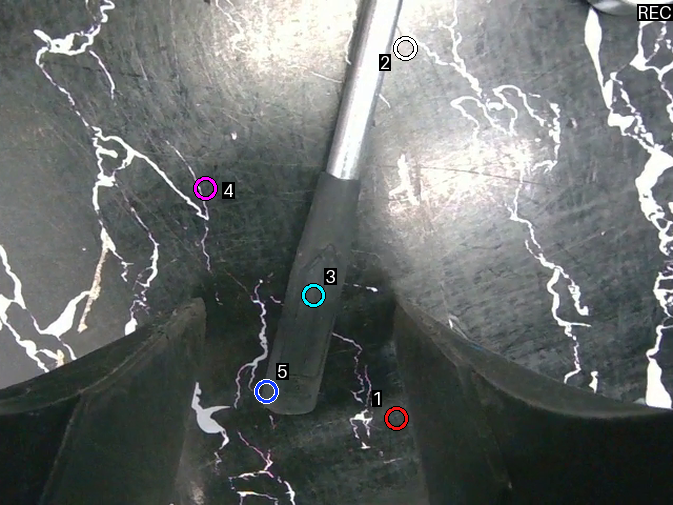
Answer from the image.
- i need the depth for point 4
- 13.7 cm
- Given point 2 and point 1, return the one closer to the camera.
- point 2
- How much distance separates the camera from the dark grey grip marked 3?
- 13.7 cm
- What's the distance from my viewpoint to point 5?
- 14.8 cm
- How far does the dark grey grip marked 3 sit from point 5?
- 3.9 cm
